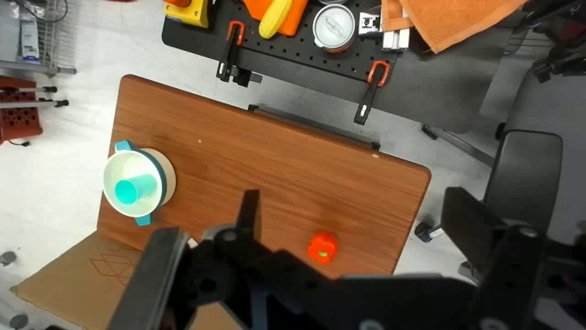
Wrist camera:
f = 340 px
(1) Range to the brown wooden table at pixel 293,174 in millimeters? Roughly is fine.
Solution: Approximately 605 mm.
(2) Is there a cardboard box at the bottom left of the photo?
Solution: Yes, there is.
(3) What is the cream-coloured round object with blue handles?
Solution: It is a pot with two handles.
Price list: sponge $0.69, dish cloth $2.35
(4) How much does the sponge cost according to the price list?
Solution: $0.69
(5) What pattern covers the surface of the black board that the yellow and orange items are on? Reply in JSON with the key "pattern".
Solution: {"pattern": "rows of small round holes"}
